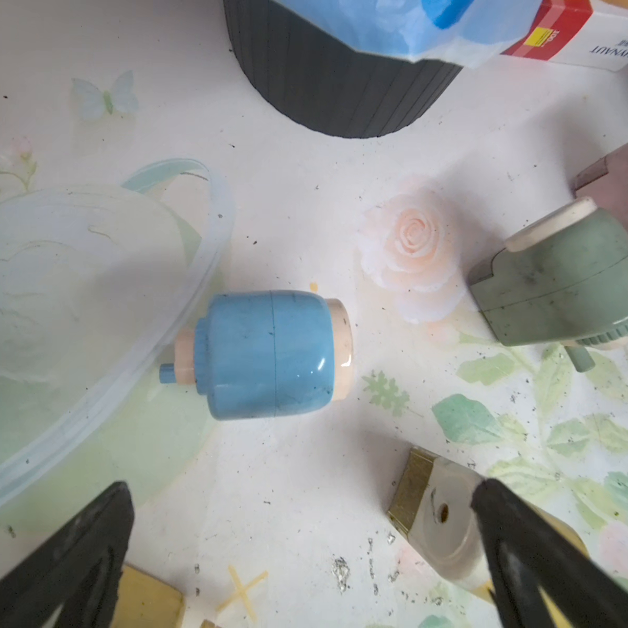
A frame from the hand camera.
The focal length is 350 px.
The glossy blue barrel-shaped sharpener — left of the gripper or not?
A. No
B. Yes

B.

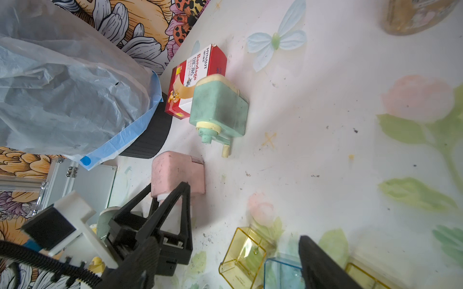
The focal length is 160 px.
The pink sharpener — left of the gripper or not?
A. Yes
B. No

A.

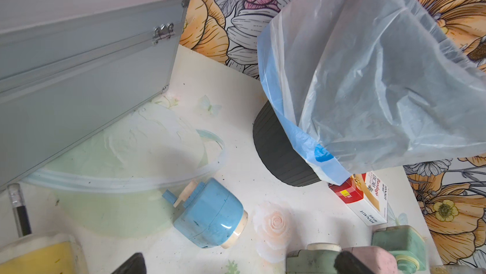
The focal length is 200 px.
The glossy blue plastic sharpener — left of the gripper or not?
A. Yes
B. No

A.

